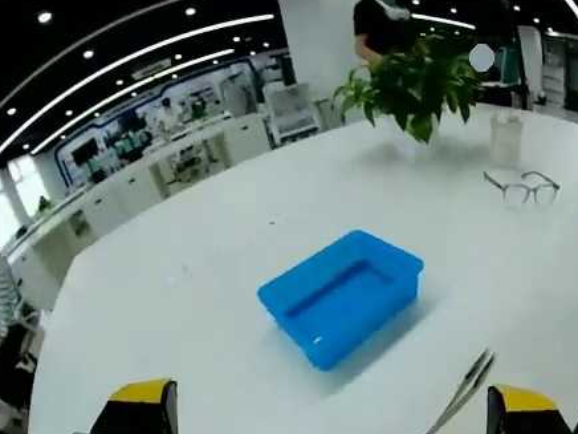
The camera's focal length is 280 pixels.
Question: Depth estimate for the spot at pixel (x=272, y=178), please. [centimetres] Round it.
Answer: 82 centimetres

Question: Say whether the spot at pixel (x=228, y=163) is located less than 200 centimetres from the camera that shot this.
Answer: no

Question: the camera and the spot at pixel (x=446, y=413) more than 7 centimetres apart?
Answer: yes

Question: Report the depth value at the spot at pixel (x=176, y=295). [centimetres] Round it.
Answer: 45 centimetres

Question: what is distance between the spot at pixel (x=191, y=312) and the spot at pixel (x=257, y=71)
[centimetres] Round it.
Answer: 558 centimetres

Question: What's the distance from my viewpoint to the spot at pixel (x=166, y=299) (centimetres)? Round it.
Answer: 45 centimetres

